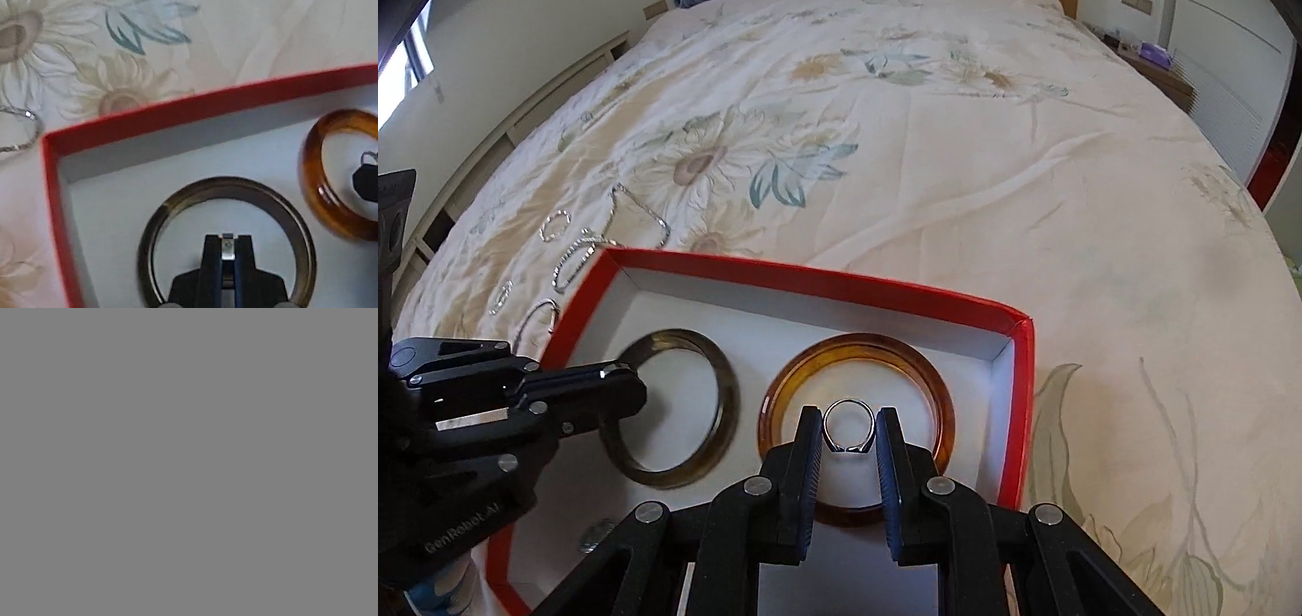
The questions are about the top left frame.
estimated depth of the red box at <55, 170> ... 127 millimeters
estimated depth of point <23, 177> ... 156 millimeters
estimated depth of point <194, 103> ... 138 millimeters
